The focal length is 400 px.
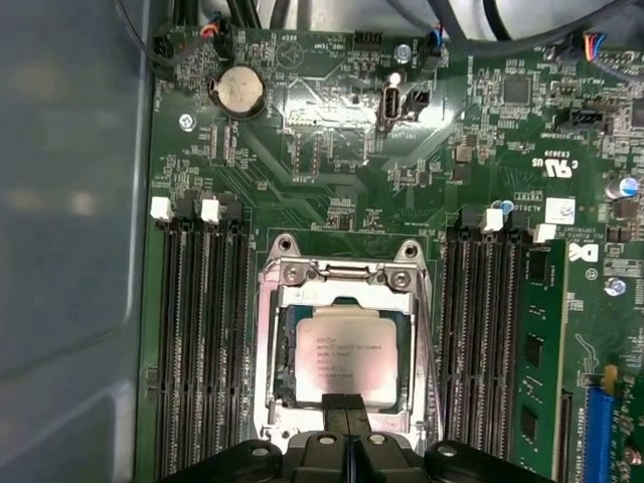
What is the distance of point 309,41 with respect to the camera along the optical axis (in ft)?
0.584

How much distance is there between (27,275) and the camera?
0.111m

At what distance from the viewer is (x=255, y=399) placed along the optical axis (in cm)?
17.7

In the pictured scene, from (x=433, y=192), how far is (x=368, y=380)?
0.284ft

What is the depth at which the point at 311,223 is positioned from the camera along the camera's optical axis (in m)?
0.178

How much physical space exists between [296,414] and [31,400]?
0.314 ft

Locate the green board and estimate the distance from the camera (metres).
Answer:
[332,151], 0.178 metres

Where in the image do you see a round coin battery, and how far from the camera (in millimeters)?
[238, 91], 172 millimeters

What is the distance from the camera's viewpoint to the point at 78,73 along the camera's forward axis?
0.128 m

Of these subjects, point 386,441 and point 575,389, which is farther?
point 575,389

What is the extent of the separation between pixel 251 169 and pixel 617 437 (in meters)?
0.191

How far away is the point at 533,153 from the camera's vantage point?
178 millimetres

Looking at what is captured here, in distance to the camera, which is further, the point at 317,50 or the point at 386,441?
the point at 317,50

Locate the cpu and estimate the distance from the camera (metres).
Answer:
(347, 356), 0.170 metres

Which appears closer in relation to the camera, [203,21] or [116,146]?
[116,146]

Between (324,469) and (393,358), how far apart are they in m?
0.085

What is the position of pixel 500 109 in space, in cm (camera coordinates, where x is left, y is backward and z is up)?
(-8.1, -17.8, 6.1)

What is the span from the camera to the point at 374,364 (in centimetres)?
17.0

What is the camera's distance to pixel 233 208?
0.160m

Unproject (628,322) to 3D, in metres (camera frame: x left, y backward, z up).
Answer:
(-0.139, -0.177, -0.035)
